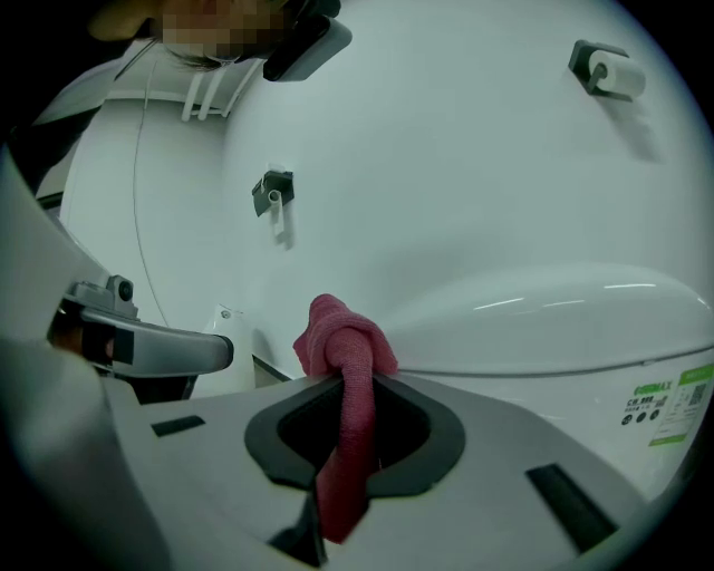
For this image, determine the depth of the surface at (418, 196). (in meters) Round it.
Looks like 0.34 m.
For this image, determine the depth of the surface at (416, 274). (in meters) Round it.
Looks like 0.38 m.
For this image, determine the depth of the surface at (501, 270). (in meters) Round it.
Looks like 0.27 m.
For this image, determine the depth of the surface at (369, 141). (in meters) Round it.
Looks like 0.38 m.
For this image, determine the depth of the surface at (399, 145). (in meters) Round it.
Looks like 0.34 m.
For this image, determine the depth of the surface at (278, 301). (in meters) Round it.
Looks like 0.81 m.
